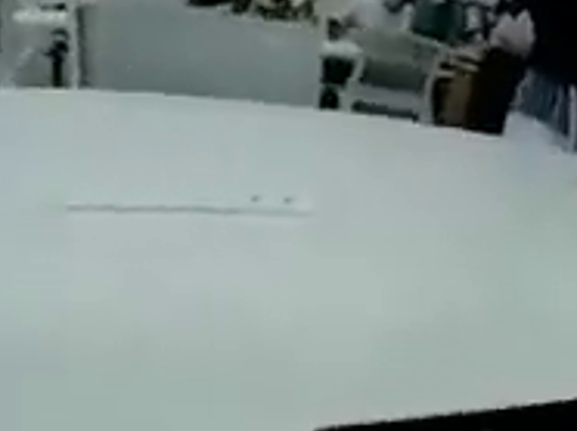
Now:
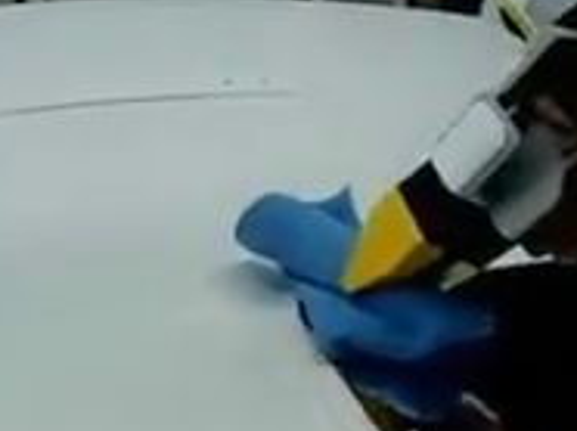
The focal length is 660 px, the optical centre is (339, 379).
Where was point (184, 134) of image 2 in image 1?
[209, 248]
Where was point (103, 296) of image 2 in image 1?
[125, 408]
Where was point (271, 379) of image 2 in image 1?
out of view
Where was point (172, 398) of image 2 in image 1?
out of view
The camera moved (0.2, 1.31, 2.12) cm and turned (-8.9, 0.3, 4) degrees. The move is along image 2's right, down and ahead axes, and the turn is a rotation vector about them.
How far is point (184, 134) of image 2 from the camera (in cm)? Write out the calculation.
Same point in image 1: (209, 248)
Lens distortion: too large to triangulate
Estimated depth ≈ 48.9 cm
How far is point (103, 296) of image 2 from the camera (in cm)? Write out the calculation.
Same point in image 1: (125, 408)
Lens distortion: too large to triangulate
Estimated depth ≈ 30.9 cm
